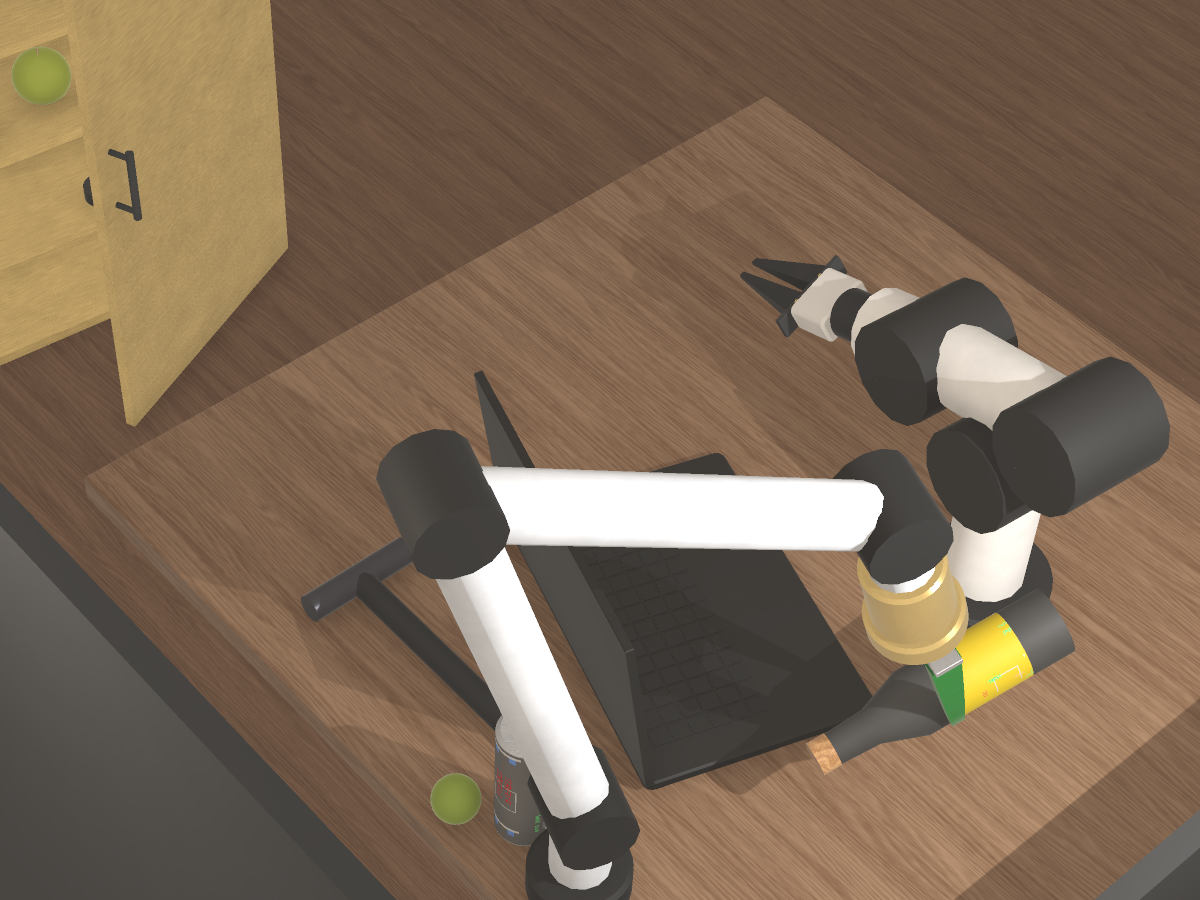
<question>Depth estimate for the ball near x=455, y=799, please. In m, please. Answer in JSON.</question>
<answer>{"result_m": 2.02}</answer>
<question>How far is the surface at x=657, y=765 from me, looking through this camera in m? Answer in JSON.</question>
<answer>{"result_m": 2.09}</answer>
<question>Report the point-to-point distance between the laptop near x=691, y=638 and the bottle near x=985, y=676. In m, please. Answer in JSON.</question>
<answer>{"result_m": 0.31}</answer>
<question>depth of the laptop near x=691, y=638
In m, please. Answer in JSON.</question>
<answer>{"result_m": 2.18}</answer>
